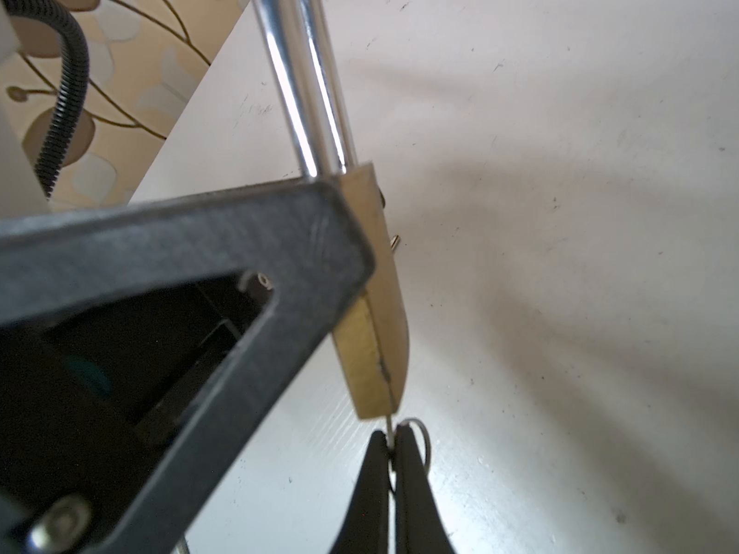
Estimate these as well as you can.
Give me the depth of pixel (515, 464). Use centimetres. 14.3 centimetres
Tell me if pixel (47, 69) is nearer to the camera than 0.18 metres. no
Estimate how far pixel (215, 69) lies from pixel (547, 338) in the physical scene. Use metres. 0.527 metres
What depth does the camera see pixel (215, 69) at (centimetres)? 45.1 centimetres
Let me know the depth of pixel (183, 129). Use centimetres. 45.5 centimetres
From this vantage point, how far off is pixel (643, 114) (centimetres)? 14.8 centimetres
